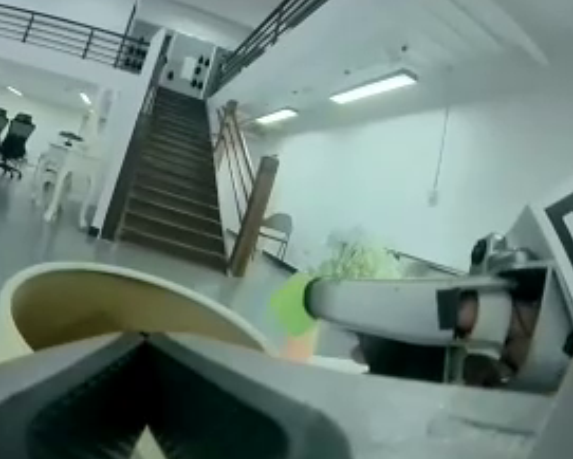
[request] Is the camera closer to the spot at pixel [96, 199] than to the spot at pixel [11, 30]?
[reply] Yep
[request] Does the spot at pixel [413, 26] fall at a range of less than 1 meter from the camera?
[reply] Nope
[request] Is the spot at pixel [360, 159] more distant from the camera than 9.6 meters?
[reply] Nope
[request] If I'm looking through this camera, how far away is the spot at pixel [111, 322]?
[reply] 0.24 meters
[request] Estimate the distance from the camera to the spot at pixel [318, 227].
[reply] 4.19 meters
